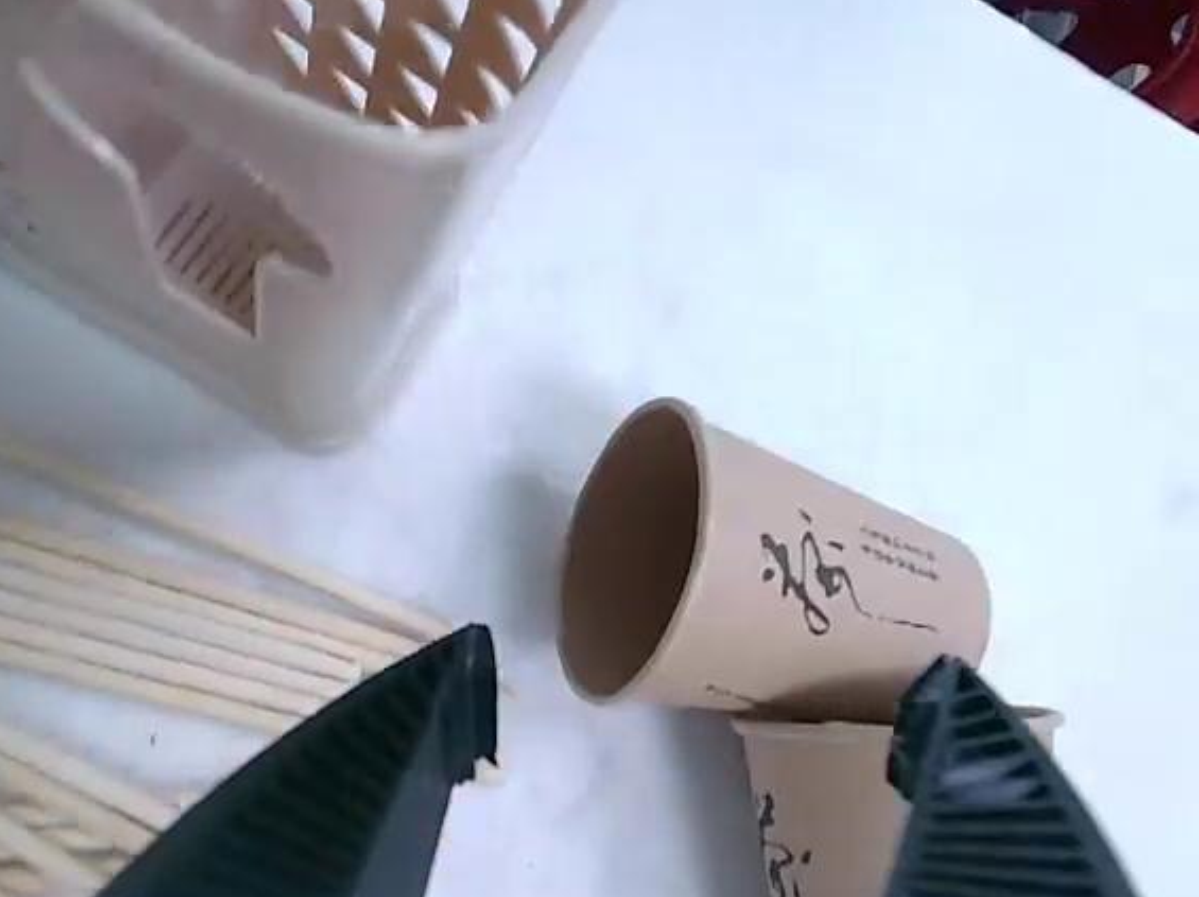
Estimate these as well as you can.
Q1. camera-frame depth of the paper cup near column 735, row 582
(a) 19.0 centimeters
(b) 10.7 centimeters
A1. a

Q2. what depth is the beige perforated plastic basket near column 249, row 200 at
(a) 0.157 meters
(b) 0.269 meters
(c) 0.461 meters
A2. b

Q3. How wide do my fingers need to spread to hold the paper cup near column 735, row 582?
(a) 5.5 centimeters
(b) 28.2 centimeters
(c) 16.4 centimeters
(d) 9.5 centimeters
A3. a

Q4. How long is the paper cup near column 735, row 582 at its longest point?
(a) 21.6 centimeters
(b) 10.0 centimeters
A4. b

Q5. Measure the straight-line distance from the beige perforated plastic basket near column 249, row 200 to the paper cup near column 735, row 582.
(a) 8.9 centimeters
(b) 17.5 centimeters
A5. b

